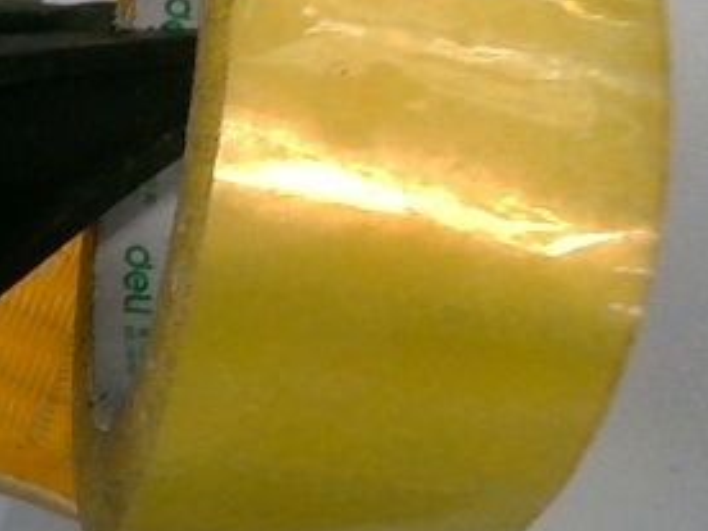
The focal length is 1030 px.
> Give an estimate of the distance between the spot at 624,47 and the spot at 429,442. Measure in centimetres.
~4.6 cm
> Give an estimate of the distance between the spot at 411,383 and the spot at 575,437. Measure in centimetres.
~1.9 cm
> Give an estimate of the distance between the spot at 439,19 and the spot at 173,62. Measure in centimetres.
~7.0 cm
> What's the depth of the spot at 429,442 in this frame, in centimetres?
~11.0 cm
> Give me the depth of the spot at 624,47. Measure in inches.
~4.2 in
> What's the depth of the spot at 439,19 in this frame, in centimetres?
~10.3 cm
